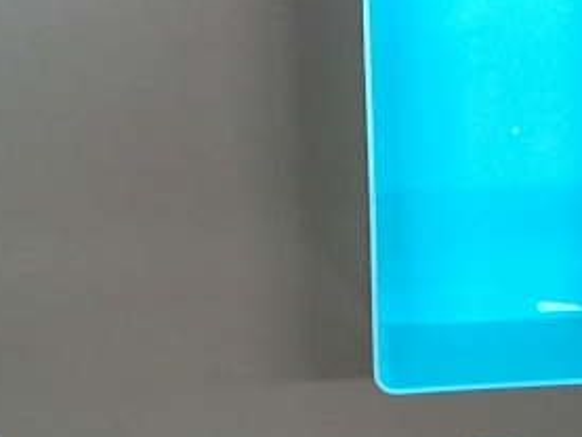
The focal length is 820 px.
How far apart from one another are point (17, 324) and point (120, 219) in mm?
121

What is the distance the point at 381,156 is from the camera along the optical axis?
61.8 cm

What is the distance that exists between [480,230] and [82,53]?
331 millimetres

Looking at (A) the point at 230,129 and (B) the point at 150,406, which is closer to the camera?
(A) the point at 230,129

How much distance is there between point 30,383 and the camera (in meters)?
0.664

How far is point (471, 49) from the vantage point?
1.966 ft

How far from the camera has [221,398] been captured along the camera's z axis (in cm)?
66.6

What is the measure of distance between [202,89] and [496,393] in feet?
1.104

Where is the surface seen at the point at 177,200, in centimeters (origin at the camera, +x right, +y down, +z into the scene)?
(-8.7, -1.5, 62.9)

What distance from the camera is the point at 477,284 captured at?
0.640 metres

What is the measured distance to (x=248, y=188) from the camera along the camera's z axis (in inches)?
24.67

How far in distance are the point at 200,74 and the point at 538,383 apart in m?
0.324

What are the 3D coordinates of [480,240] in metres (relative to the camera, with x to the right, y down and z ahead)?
(0.146, 0.016, 0.632)

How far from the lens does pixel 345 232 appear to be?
0.634 m

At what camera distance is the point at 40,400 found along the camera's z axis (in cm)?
66.7

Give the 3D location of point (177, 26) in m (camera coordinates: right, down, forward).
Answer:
(-0.085, -0.144, 0.599)

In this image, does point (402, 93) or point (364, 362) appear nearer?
point (402, 93)

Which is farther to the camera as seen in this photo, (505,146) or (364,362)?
(364,362)

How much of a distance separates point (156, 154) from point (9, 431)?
26.1cm

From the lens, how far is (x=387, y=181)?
0.622 meters

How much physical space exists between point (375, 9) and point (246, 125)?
0.129 metres
